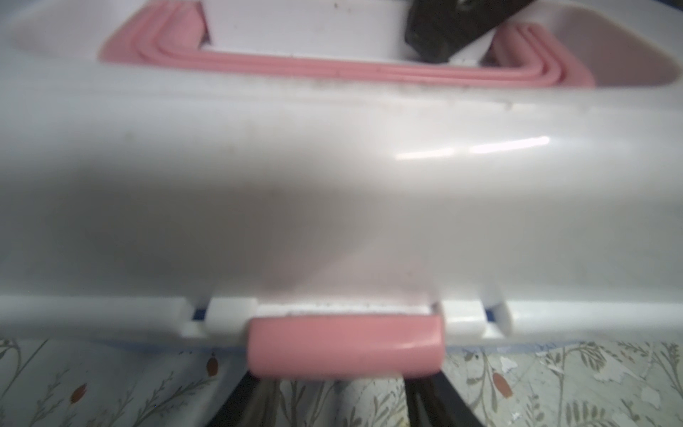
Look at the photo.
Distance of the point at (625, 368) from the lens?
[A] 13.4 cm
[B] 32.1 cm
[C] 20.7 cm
[A]
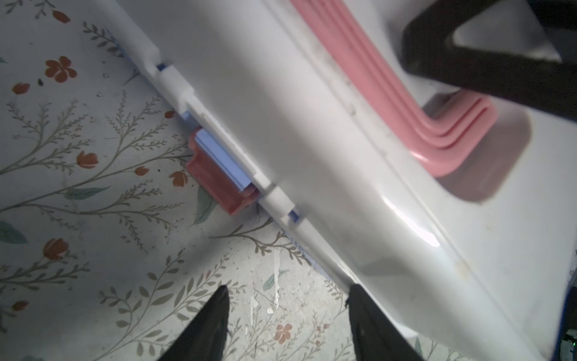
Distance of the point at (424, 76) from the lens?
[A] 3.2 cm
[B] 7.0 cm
[B]
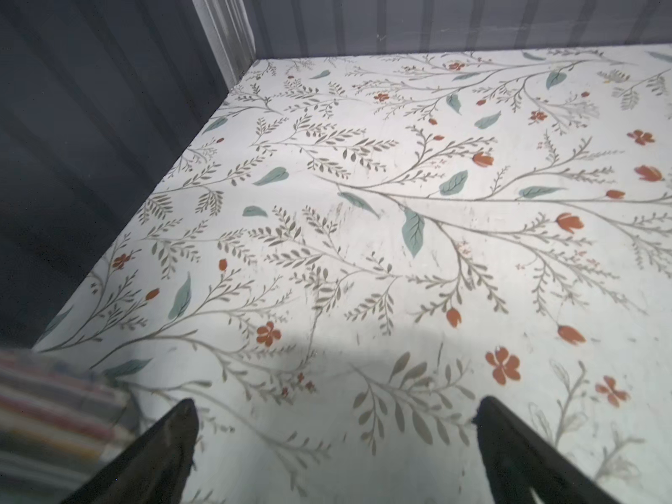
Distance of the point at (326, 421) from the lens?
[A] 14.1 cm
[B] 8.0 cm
[A]
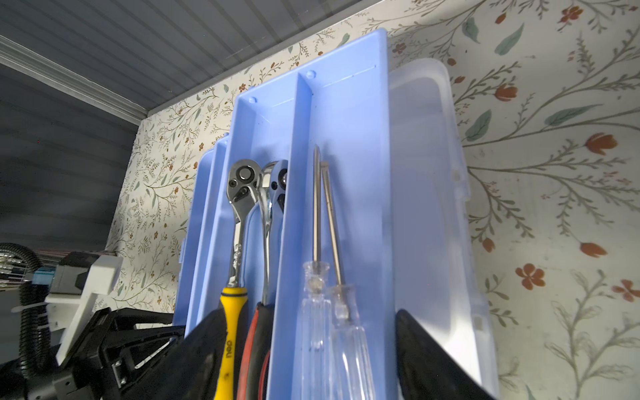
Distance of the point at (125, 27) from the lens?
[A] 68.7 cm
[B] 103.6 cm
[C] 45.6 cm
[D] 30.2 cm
[C]
